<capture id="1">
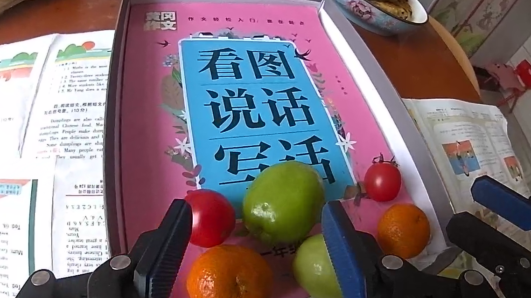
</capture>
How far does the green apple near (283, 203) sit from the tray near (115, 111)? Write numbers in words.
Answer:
twelve centimetres
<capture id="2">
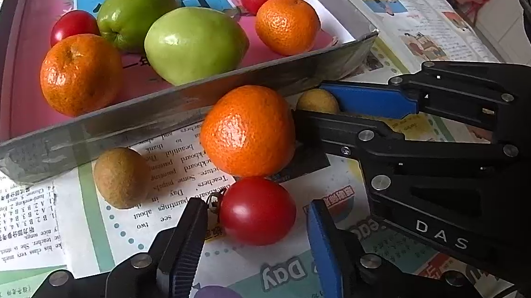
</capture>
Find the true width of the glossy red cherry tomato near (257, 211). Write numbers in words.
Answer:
three centimetres
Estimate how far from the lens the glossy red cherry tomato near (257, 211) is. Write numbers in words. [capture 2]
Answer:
eleven centimetres
